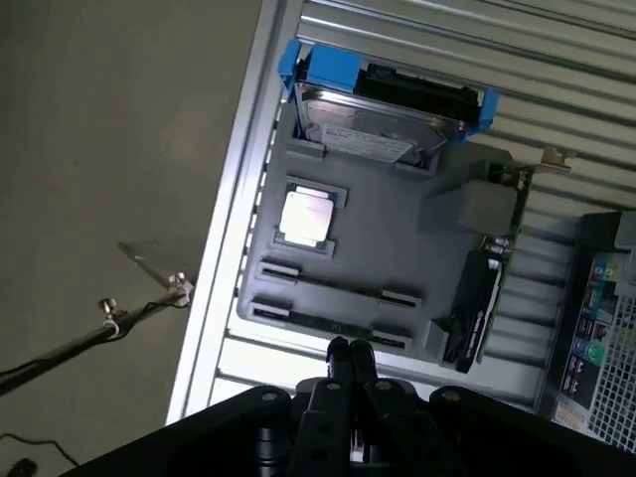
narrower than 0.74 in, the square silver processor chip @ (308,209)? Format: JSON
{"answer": false}
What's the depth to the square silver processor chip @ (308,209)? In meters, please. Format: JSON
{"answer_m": 0.343}
